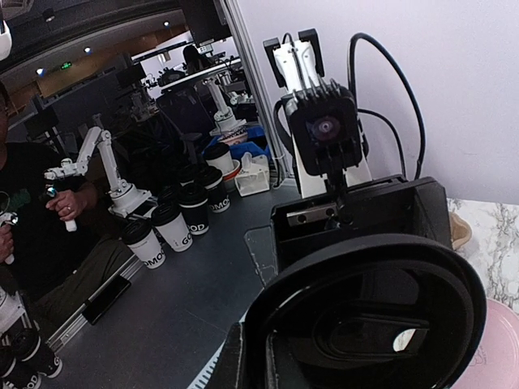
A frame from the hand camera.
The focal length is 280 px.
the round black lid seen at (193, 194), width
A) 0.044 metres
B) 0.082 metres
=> B
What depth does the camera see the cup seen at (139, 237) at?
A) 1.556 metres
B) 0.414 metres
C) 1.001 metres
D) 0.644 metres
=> D
